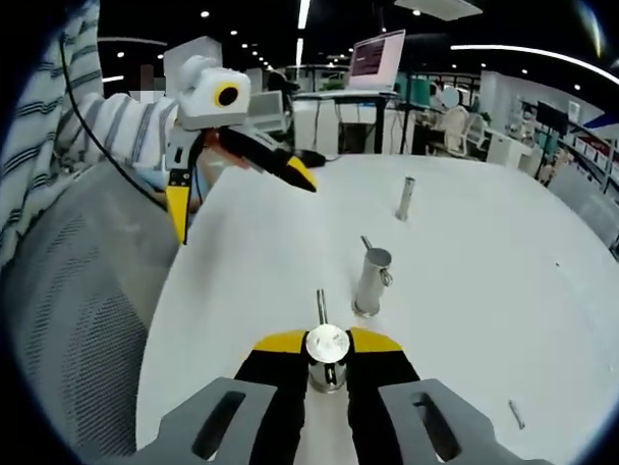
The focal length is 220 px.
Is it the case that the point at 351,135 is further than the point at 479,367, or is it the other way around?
the point at 351,135

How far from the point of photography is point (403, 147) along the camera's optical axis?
5.734 feet

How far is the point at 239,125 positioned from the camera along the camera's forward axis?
0.225m

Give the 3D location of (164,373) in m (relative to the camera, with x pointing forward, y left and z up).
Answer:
(0.125, 0.129, -0.121)

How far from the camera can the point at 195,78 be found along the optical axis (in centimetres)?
15.4

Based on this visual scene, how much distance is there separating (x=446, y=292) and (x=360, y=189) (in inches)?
9.43

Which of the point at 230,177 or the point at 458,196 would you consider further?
the point at 230,177

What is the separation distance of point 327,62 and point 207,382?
5.699 meters

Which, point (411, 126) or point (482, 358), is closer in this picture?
point (482, 358)

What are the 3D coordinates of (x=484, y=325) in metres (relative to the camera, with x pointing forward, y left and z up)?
(0.144, -0.169, -0.092)

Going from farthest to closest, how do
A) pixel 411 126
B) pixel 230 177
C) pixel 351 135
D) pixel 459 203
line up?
pixel 351 135 → pixel 411 126 → pixel 230 177 → pixel 459 203

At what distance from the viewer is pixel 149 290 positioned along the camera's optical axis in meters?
0.198

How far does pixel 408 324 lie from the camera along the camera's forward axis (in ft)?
0.534

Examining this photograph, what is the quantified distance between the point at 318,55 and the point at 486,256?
558.7 cm

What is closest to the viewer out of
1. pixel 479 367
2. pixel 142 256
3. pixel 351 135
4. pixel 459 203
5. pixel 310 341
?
pixel 310 341

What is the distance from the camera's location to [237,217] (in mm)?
314

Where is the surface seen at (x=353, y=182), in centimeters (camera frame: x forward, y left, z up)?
(39.8, -8.4, 9.7)

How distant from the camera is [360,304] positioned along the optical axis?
172mm

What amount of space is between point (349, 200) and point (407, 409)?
31.9cm

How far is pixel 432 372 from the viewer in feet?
0.404

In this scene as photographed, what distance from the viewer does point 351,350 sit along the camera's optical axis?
0.091 metres

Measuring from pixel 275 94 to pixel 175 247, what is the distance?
8.116 feet
